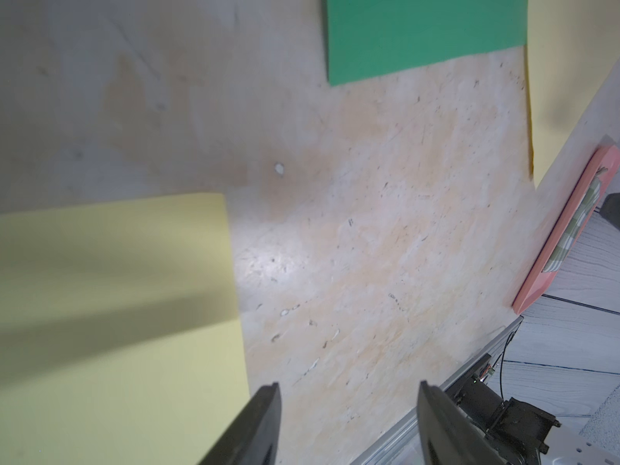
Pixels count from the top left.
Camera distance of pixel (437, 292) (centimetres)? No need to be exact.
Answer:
It's roughly 22 cm from the lens.
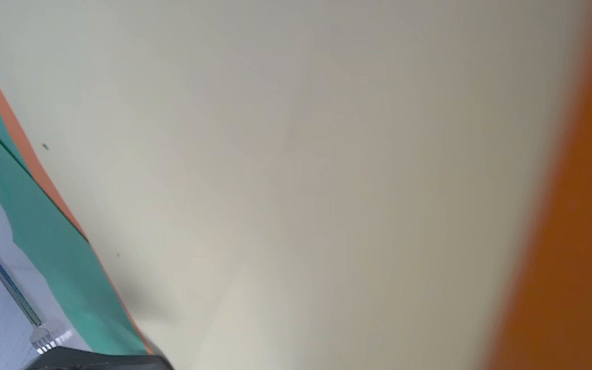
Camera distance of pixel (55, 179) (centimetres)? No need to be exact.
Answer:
It's roughly 17 cm from the lens.
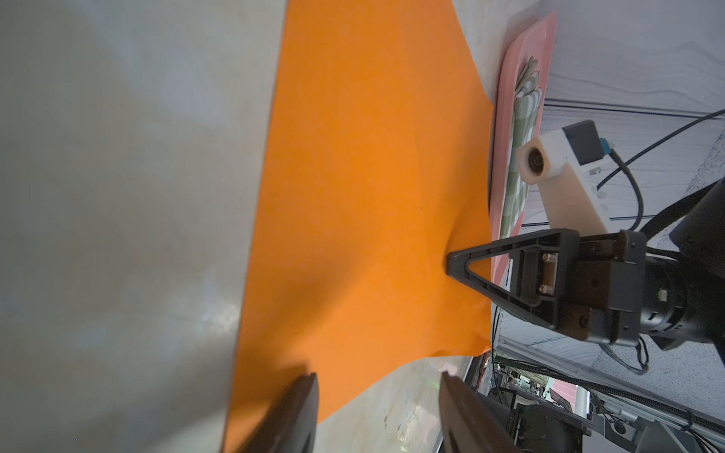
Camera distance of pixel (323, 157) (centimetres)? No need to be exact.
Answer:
It's roughly 7 cm from the lens.
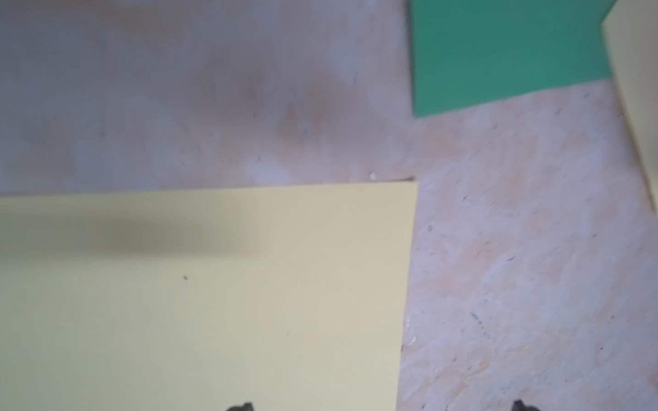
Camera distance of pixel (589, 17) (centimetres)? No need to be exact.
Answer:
It's roughly 15 cm from the lens.
